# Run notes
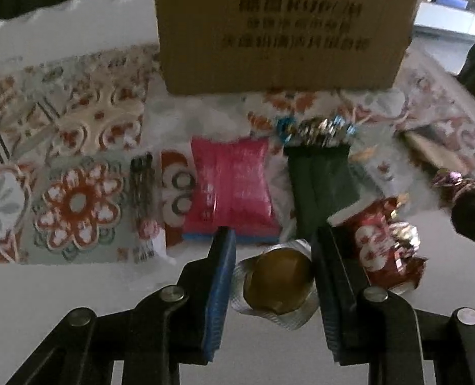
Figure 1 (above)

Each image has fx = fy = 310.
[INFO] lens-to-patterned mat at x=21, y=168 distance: 233 mm
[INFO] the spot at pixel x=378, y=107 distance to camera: 274 mm
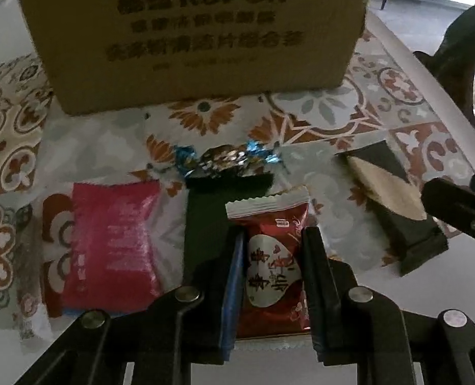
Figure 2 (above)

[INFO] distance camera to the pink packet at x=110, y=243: 155 mm
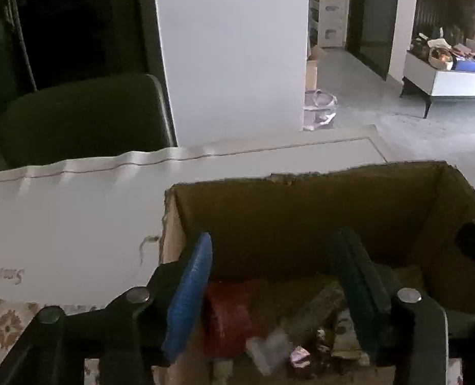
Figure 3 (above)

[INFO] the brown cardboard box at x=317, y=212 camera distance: 248 mm
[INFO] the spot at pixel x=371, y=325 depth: 74 mm
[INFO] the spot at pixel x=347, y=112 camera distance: 2042 mm
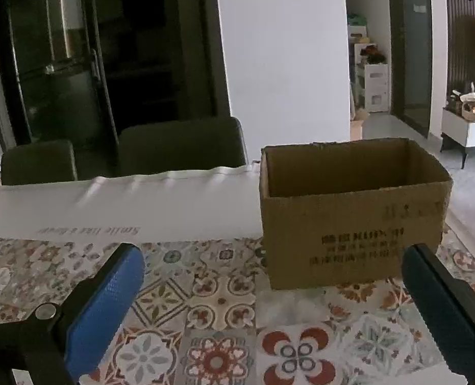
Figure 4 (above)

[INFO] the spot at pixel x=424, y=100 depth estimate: 2598 mm
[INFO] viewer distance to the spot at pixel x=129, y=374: 314 mm
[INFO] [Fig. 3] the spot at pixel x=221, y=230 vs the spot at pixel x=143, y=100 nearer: the spot at pixel x=221, y=230
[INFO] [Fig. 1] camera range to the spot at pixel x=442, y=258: 177 mm
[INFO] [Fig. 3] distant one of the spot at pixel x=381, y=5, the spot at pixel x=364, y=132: the spot at pixel x=381, y=5
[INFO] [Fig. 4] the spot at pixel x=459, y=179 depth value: 1850 mm
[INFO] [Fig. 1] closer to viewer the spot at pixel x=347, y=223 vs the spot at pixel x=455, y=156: the spot at pixel x=347, y=223
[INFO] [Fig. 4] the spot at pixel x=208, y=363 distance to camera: 326 mm
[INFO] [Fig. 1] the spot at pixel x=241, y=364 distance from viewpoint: 149 mm
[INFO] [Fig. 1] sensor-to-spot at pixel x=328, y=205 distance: 194 mm
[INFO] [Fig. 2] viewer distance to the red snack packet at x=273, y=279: 110 mm
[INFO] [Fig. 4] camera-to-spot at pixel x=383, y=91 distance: 3275 mm
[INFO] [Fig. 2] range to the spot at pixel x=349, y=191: 194 mm
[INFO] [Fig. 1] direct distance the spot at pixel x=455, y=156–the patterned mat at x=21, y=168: 377 mm
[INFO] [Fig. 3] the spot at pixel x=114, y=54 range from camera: 1273 mm
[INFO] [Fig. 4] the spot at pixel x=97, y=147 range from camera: 1761 mm
